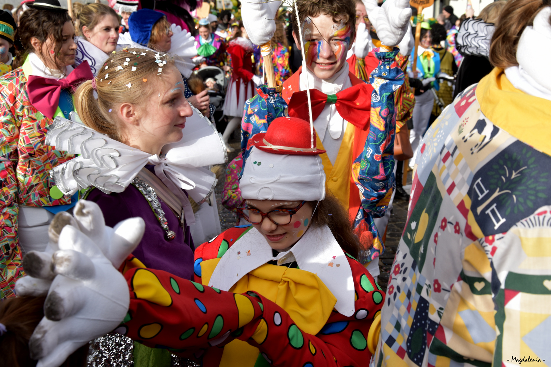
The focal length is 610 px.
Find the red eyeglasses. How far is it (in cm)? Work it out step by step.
Pixel: (270, 214)
Edges: (237, 212), (296, 213)
Size in the image = √((296 − 237)² + (213 − 212)²) = 59 px
Physical size ≈ 11.7 cm
Distance from the camera = focal length × physical size / size in the image = 610 × 11.7 / 59 = 121.0 cm
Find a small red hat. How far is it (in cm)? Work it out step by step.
Pixel: (287, 137)
Edges: (252, 136), (315, 139)
Size in the image = √((315 − 252)² + (139 − 136)²) = 63 px
Physical size ≈ 12.6 cm
Distance from the camera = focal length × physical size / size in the image = 610 × 12.6 / 63 = 122.0 cm
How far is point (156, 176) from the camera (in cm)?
131.8
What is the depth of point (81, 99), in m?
1.31
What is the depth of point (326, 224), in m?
1.27
